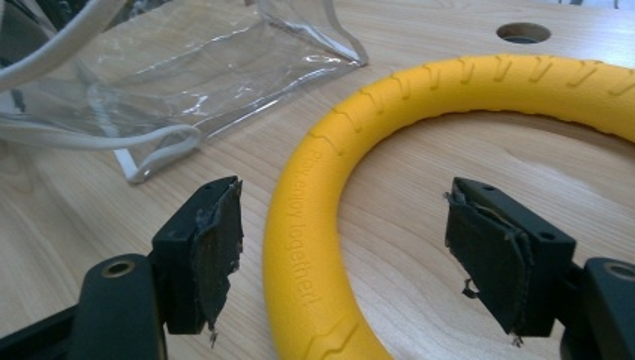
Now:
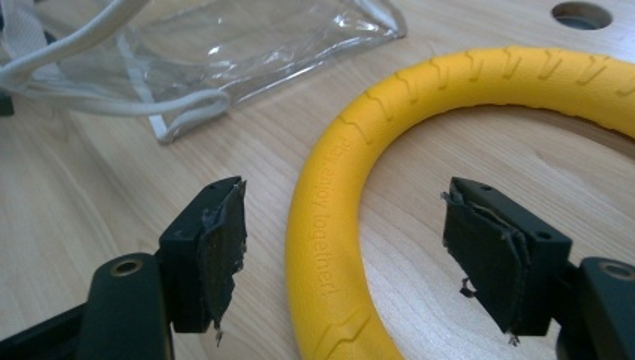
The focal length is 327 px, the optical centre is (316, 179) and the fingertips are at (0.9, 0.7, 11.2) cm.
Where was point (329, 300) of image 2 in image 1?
[311, 310]
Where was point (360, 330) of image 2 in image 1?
[347, 339]
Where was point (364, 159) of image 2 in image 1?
[337, 170]
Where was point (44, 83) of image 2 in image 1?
[1, 116]
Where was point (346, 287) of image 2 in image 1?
[329, 294]
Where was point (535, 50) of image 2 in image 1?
[486, 57]
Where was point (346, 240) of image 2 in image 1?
[325, 248]
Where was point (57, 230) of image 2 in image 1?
[14, 284]
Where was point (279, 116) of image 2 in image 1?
[251, 146]
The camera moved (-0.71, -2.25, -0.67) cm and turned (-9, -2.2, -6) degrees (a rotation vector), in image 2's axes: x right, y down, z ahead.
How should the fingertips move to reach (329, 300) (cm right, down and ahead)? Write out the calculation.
Same point in image 1: (311, 310)
Lens distortion: small
With the camera's turn undone = (311, 310) rotated by (9, 2.2, 6) degrees = (313, 253)
Shift in y = 253 − 300 = -47 px
Pixels from centre = 253 − 179 = 74 px
Depth = (focal length × move down − pixels from centre × move ahead) ÷ shift = (327 × (-2.25) − 74 × (-0.67)) ÷ (-47) = (-735.75 − (-49.58)) ÷ (-47) = -686.17 ÷ (-47) = 14.6 cm
Right of the camera = (x − centre x) × depth ÷ focal length = (329 − 316) × 14.6 ÷ 327 = 0.6 cm
Down from the camera = (y − centre y) × depth ÷ focal length = (300 − 179) × 14.6 ÷ 327 = 5.4 cm
From the fingertips = (right, down, depth) − fingertips = (0.6, 5.4, 14.6) − (0.9, 0.7, 11.2) = (-0.3, 4.7, 3.4) cm
Is that point where the fingertips would close? no
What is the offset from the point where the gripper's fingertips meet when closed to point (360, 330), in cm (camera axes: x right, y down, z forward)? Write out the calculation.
Same point in image 1: (347, 339)
Lens distortion: small
With the camera's turn undone = (347, 339) rotated by (9, 2.2, 6) degrees = (344, 283)
Shift in y = 283 − 330 = -47 px
Pixels from centre = 283 − 179 = 104 px
Depth = (focal length × move down − pixels from centre × move ahead) ÷ shift = (327 × (-2.25) − 104 × (-0.67)) ÷ (-47) = (-735.75 − (-69.68)) ÷ (-47) = -666.07 ÷ (-47) = 14.2 cm
Right of the camera = (x − centre x) × depth ÷ focal length = (360 − 316) × 14.2 ÷ 327 = 1.9 cm
Down from the camera = (y − centre y) × depth ÷ focal length = (330 − 179) × 14.2 ÷ 327 = 6.6 cm
From the fingertips = (right, down, depth) − fingertips = (1.9, 6.6, 14.2) − (0.9, 0.7, 11.2) = (1.0, 5.9, 3.0) cm
Is that point where the fingertips would close? no
